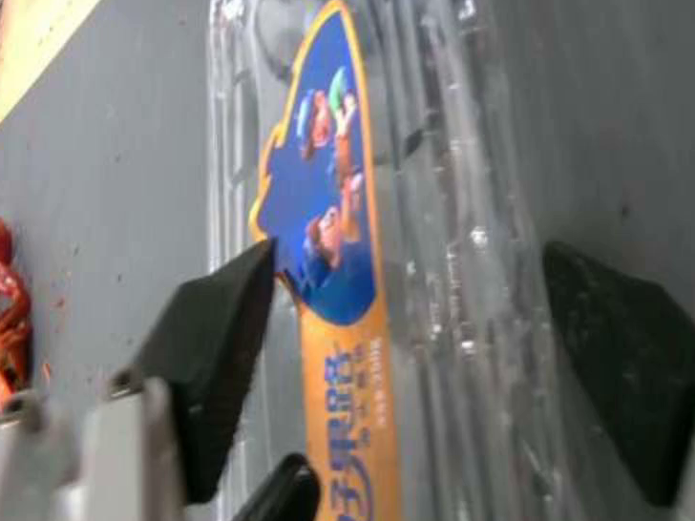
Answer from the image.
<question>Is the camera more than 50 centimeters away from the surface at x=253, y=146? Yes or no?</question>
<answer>no</answer>
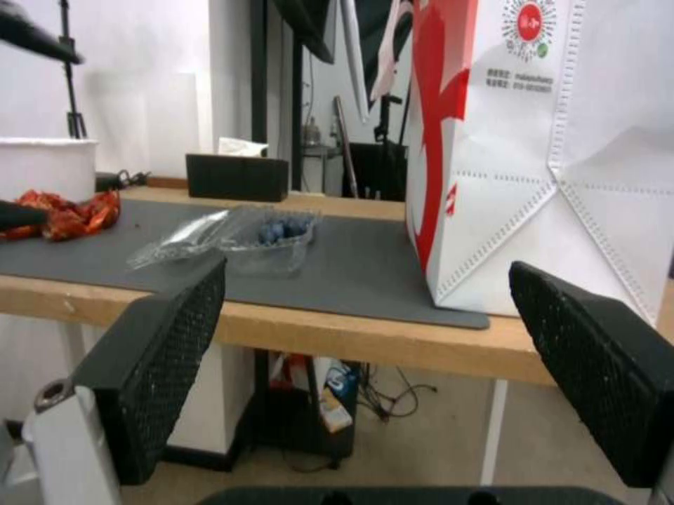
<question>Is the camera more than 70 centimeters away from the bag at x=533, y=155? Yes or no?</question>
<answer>no</answer>
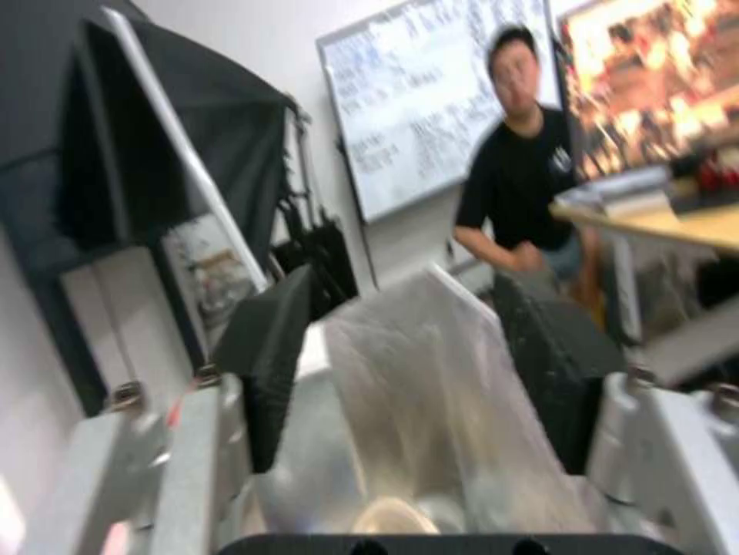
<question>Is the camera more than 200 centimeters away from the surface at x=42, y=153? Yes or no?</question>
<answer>no</answer>
